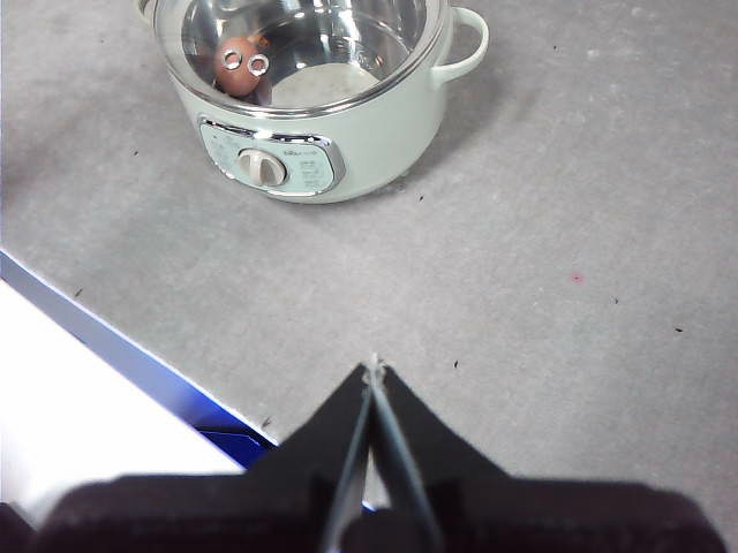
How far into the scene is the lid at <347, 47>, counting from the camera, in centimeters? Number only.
54
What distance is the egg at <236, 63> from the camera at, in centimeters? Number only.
47
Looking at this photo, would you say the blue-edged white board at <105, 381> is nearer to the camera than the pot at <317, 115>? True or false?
False.
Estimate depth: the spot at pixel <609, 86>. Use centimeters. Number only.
54
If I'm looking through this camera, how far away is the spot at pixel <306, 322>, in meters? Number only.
0.45
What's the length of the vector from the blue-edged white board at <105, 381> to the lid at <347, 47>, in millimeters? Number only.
393
